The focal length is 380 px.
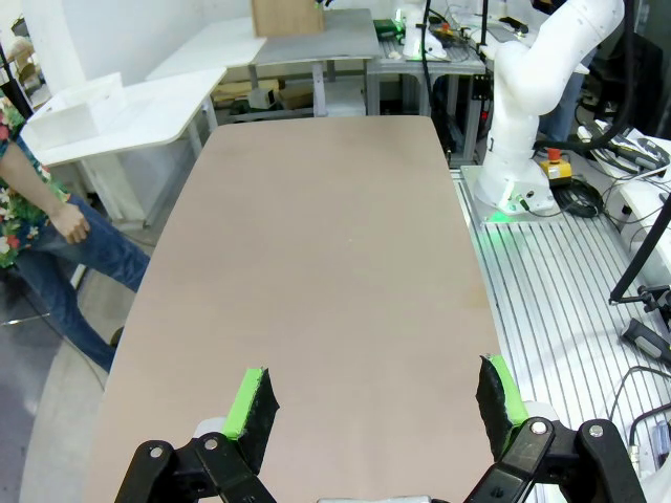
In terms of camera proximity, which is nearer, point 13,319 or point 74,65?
point 74,65

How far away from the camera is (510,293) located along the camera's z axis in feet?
2.434

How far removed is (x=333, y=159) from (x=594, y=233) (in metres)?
0.705

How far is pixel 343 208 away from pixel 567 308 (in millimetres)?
521

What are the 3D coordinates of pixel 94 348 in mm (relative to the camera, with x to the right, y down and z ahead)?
(-974, 356, 1268)

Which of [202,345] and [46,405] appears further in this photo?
[46,405]

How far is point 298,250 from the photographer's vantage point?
66.5 cm

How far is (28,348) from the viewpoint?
156.9 cm

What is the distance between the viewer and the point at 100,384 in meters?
1.445

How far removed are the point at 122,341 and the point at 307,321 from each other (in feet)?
1.047

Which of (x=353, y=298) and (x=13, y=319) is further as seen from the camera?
(x=13, y=319)

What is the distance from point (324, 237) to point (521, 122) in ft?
1.681

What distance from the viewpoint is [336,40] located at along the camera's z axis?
1843mm

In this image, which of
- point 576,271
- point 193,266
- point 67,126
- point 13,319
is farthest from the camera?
point 13,319

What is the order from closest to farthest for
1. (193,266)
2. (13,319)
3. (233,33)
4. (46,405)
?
(193,266) < (46,405) < (13,319) < (233,33)

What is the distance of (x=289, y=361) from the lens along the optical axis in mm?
526

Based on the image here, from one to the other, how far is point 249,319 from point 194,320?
93 mm

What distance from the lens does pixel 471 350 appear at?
0.515m

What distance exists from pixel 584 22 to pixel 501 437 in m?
0.764

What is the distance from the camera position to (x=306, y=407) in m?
0.477

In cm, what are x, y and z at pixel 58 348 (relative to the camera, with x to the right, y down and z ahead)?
(-147.8, 47.0, 157.1)

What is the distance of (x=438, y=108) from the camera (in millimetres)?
2345

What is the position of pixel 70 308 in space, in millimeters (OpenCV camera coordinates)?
(-969, 179, 1124)
